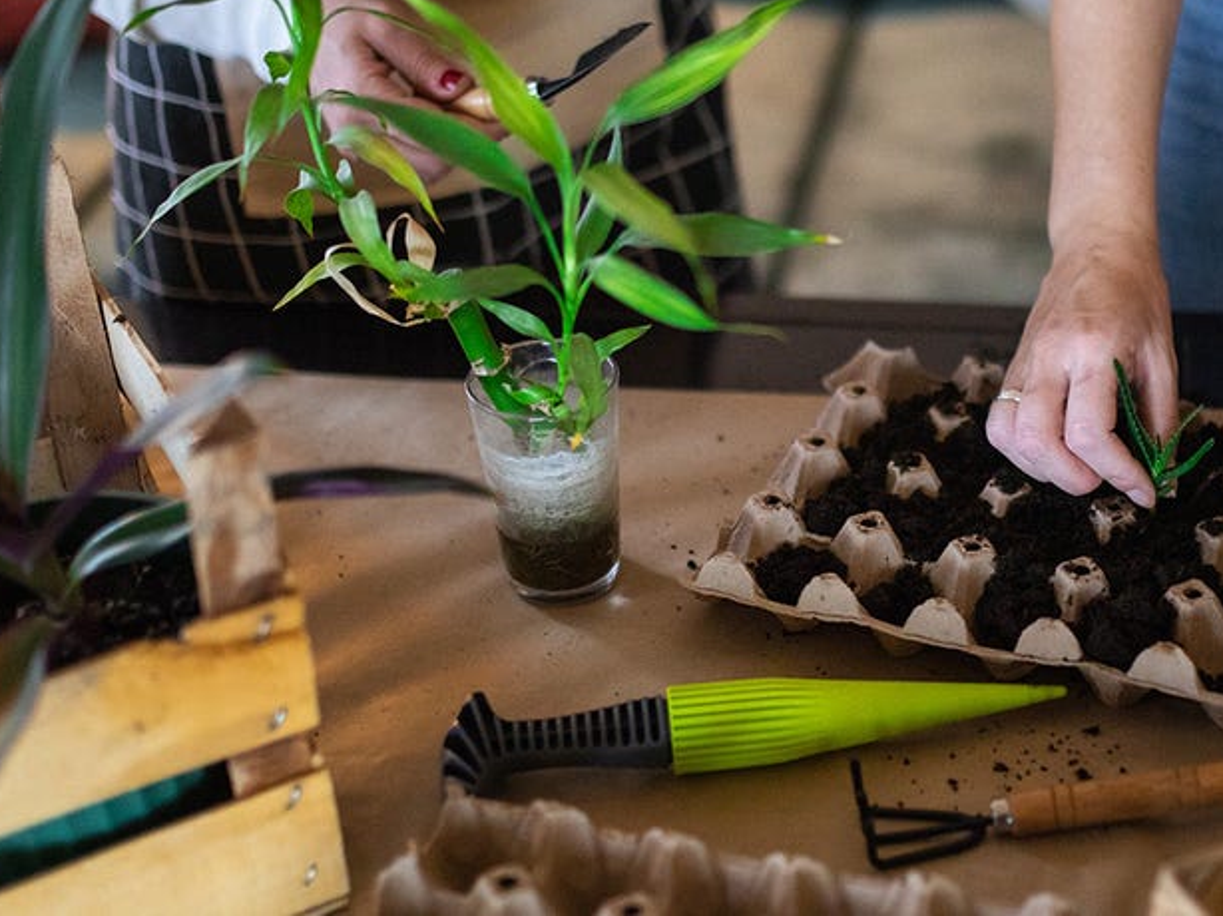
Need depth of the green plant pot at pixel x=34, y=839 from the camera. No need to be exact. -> 36 inches
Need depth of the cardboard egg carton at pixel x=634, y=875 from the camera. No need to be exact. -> 37 inches
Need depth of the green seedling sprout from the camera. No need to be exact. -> 44 inches
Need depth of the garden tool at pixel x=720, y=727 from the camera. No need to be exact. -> 40 inches
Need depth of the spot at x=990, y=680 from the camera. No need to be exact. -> 42 inches
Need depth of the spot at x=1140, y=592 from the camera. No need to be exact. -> 41 inches
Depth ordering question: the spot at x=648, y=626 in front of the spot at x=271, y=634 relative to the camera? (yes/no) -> no
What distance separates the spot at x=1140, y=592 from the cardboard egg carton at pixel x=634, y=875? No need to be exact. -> 11 inches
